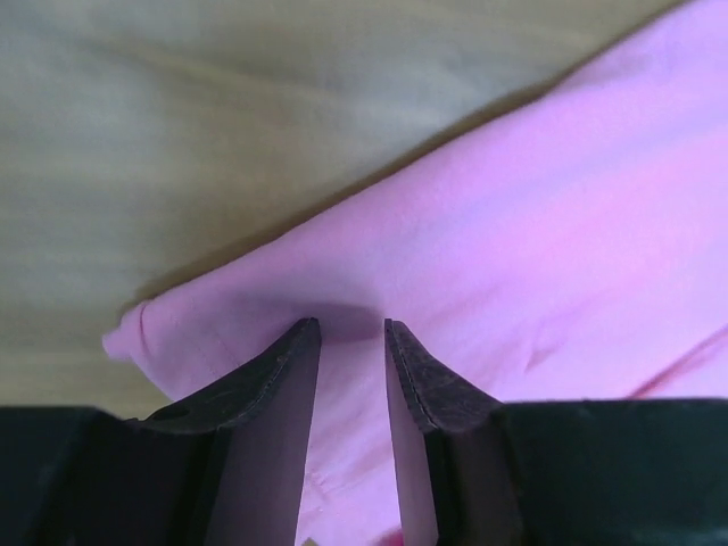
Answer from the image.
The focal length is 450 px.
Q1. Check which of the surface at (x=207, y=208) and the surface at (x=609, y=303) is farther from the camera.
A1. the surface at (x=609, y=303)

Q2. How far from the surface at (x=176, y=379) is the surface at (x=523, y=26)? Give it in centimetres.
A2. 15.4 cm

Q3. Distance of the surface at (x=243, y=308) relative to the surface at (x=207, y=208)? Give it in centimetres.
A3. 3.2 cm

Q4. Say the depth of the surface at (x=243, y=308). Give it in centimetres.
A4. 13.9 cm

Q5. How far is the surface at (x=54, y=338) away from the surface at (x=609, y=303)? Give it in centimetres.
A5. 20.0 cm

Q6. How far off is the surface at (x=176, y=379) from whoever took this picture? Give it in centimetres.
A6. 14.1 cm

